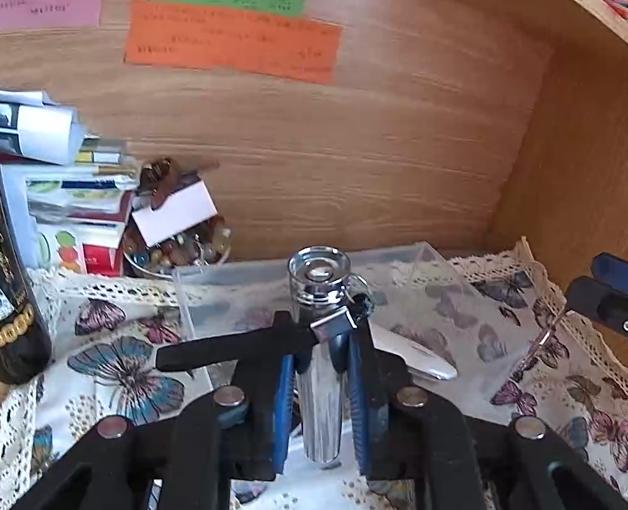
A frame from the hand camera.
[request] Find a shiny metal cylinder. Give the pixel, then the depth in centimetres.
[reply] (320, 385), 12 centimeters
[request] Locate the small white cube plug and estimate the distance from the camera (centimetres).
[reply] I can't see the small white cube plug here.
